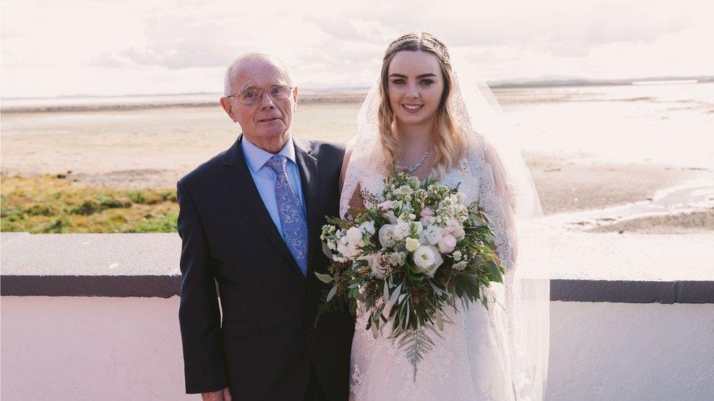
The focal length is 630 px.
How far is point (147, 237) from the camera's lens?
3.96 metres

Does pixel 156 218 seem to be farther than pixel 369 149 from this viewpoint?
Yes

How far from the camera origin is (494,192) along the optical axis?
9.27 ft

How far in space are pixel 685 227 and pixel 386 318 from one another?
1087cm

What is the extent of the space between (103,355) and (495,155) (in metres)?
2.34

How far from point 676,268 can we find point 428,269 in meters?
1.67

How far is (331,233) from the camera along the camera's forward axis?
2428 millimetres

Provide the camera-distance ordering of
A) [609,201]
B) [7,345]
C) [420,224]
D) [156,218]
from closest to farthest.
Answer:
[420,224]
[7,345]
[156,218]
[609,201]

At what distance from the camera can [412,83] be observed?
2.80 metres

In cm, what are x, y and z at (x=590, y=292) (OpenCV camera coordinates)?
(115, 45, 308)

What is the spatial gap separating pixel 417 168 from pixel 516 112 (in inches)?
1945

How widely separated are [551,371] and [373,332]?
1.25 m

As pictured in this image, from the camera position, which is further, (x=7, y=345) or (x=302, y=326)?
(x=7, y=345)

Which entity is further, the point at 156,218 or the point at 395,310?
the point at 156,218

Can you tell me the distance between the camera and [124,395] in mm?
3449

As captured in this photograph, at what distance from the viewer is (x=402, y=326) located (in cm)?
239

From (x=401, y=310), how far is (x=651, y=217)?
1171cm

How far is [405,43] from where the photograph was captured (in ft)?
9.23

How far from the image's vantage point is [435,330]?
263 centimetres

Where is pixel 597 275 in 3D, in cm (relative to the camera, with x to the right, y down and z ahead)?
(119, 37, 311)

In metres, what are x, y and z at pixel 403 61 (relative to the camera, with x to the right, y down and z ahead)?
(0.21, -0.62, 2.79)

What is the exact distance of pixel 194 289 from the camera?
2646 millimetres

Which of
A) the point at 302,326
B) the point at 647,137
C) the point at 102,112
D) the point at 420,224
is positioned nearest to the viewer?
the point at 420,224
